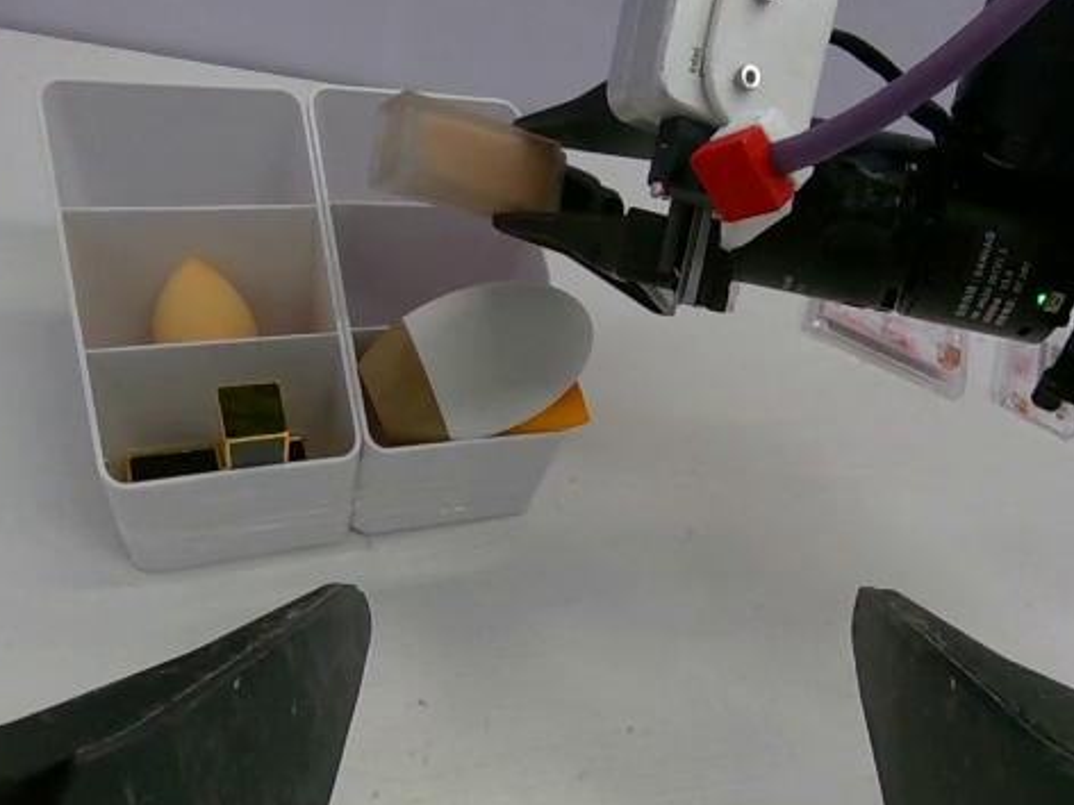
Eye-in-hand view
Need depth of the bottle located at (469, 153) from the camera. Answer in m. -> 0.330
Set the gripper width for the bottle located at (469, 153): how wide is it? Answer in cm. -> 3.5
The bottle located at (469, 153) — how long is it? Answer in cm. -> 7.2
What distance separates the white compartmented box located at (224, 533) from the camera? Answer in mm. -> 371
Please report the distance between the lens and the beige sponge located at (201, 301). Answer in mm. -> 362
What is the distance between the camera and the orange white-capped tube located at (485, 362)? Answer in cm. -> 37.2
